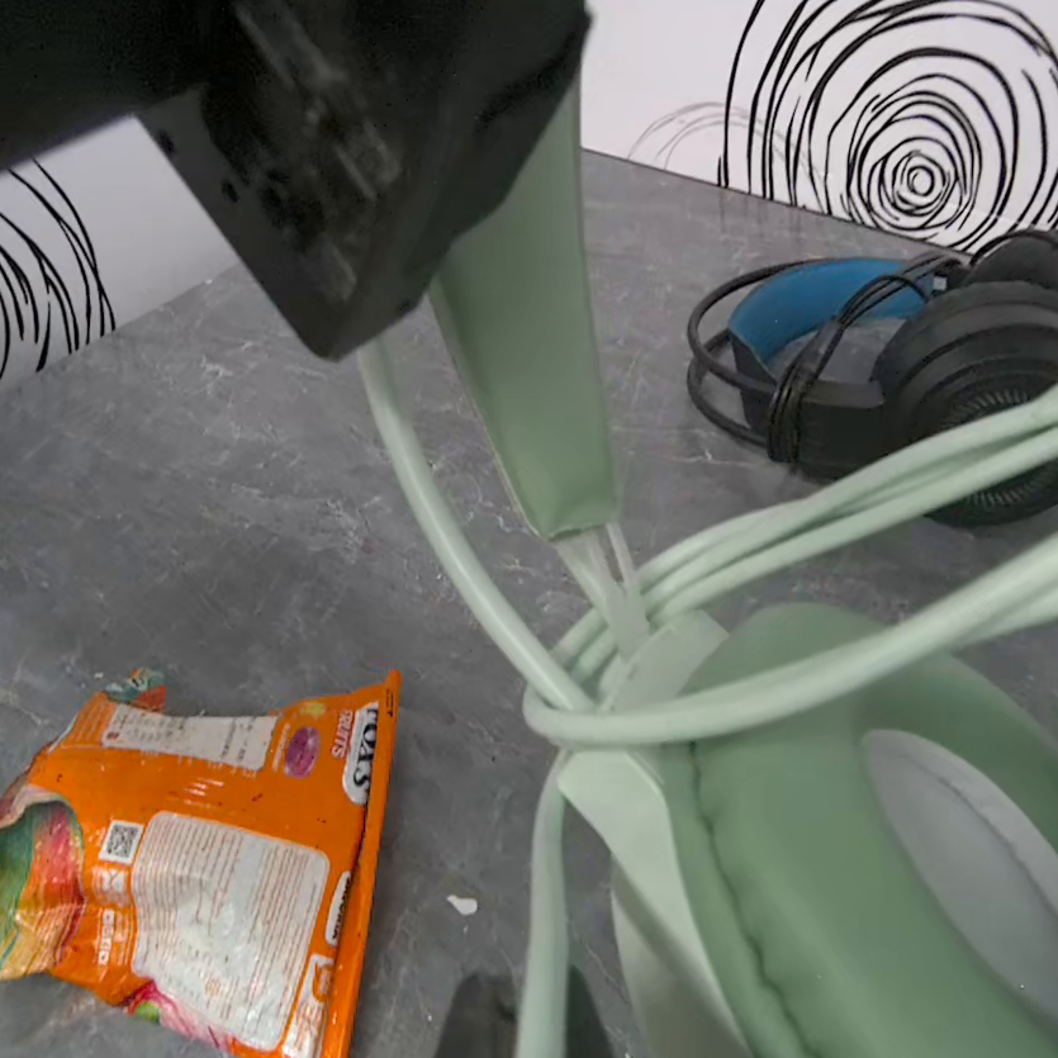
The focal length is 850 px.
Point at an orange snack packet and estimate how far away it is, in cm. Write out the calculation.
Location: (167, 868)
Endpoints: (3, 798), (372, 884)
Size in pixels = sqrt((372 - 3)**2 + (884 - 798)**2) = 379 px
Real size ~ 13.2 cm
Depth = focal length * real size / size in pixels = 850 * 13.2 / 379 = 29.6 cm
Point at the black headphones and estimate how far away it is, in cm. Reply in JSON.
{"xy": [1013, 314], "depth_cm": 35.2}
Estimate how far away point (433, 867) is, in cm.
31.8
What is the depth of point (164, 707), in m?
0.380
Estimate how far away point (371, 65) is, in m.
0.064
